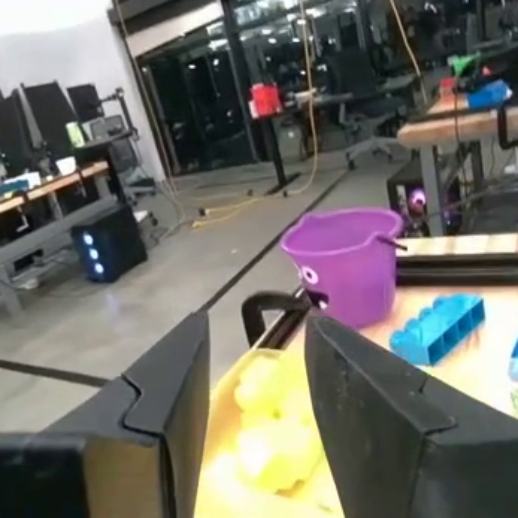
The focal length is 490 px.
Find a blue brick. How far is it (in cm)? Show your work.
Position in the image: (447, 323)
Opposite edges: (425, 309), (455, 347)
Size in pixels = √((455 − 425)² + (347 − 309)²) = 48 px
Real size ≈ 5.6 cm
Distance from the camera = focal length × real size / size in pixels = 490 × 5.6 / 48 = 57.2 cm
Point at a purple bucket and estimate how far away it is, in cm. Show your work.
Position in the image: (360, 250)
Opposite edges: (297, 268), (394, 268)
Size in pixels = 394 − 297 = 97 px
Real size ≈ 12.8 cm
Distance from the camera = focal length × real size / size in pixels = 490 × 12.8 / 97 = 64.7 cm
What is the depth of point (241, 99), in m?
5.528
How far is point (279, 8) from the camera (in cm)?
507.5
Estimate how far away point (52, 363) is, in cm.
282.2
